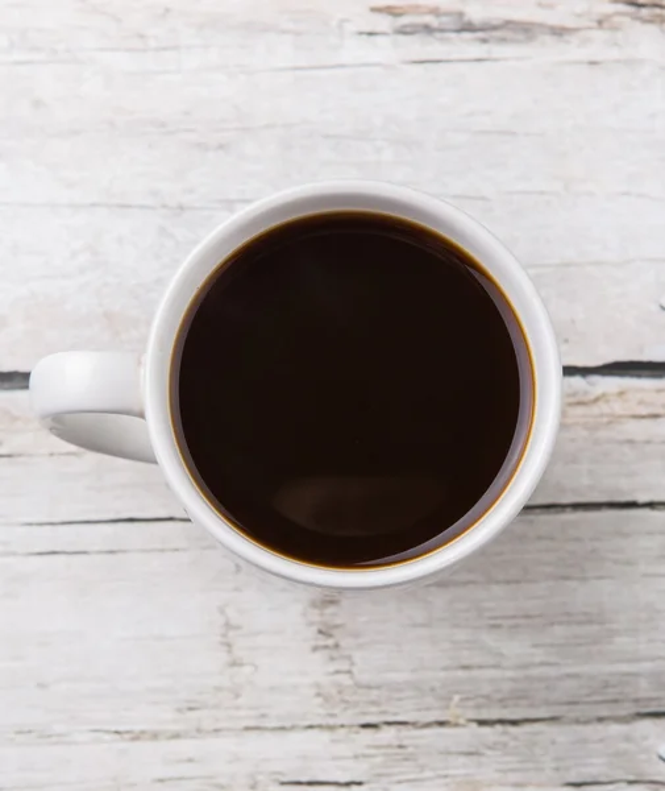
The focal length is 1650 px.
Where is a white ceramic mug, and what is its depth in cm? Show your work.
Pixel: (145, 380)
Edge pixels: (34, 400), (556, 360)
Apparent span = √((556 − 34)² + (400 − 360)²) = 524 px
Real span ≈ 11.0 cm
Distance = focal length × real span / apparent span = 1650 × 11.0 / 524 = 34.6 cm
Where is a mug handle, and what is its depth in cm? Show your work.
Pixel: (94, 402)
Edge pixels: (37, 364), (154, 458)
Apparent span = √((154 − 37)² + (458 − 364)²) = 150 px
Real span ≈ 3.2 cm
Distance = focal length × real span / apparent span = 1650 × 3.2 / 150 = 35.2 cm
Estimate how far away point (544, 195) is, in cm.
42.2
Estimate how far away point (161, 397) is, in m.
0.346
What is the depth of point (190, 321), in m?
0.358
